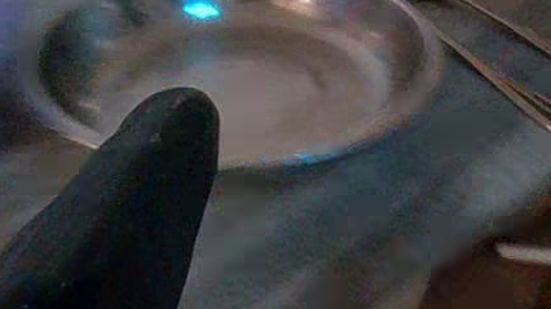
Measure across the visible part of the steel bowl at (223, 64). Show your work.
Real size ≈ 15.5 cm
Endpoints: (21, 71), (442, 58)
Size in the image = √((442 - 21)² + (71 - 58)²) = 421 px
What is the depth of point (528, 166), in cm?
20.6
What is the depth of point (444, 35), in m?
0.276
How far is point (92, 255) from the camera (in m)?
0.059
